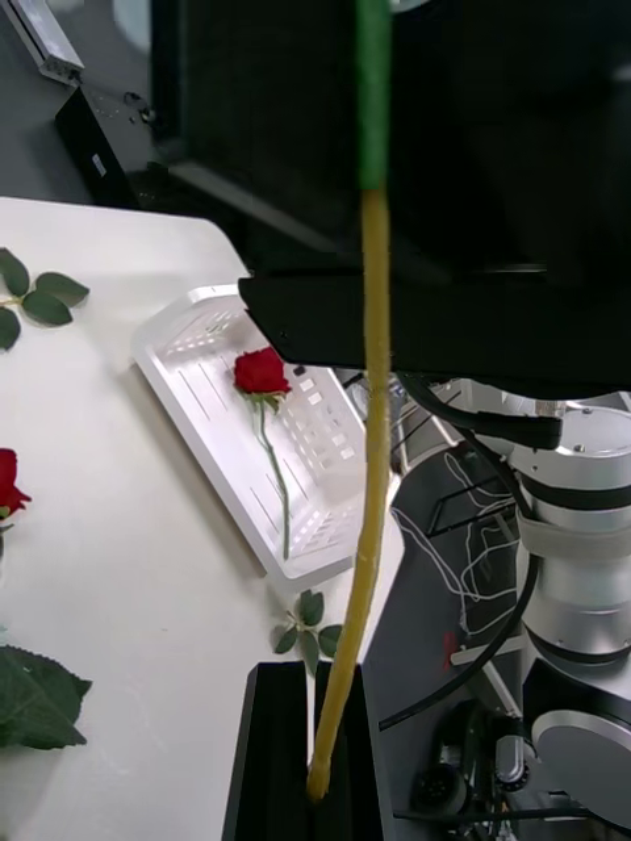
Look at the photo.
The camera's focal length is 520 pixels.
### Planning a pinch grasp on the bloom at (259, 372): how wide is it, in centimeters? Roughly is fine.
Just about 7 cm.

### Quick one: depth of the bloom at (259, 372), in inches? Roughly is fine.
Its depth is about 29 in.

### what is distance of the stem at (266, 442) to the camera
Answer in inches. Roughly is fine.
It's roughly 30 in from the lens.

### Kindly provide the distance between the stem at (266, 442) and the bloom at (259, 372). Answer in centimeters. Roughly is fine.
I get 10 cm.

